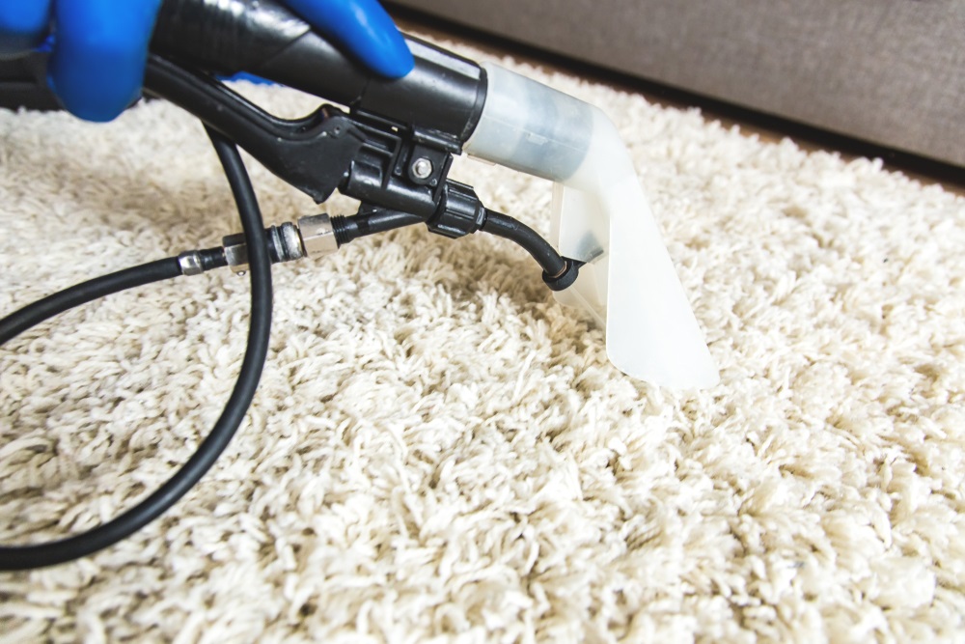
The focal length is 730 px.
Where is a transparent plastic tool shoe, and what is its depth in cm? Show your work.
Pixel: (598, 226)
Edge pixels: (488, 64), (691, 385)
Size in pixels = √((691 − 488)² + (385 − 64)²) = 380 px
True size ≈ 16.6 cm
Distance from the camera = focal length × true size ÷ size in pixels = 730 × 16.6 ÷ 380 = 31.9 cm
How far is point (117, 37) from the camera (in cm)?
21.8
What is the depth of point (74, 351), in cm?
31.2
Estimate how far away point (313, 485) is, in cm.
26.3
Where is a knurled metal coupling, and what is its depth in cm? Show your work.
Pixel: (285, 242)
Edge pixels: (182, 262), (333, 233)
Size in pixels = √((333 − 182)² + (262 − 233)²) = 154 px
True size ≈ 6.0 cm
Distance from the camera = focal length × true size ÷ size in pixels = 730 × 6.0 ÷ 154 = 28.4 cm
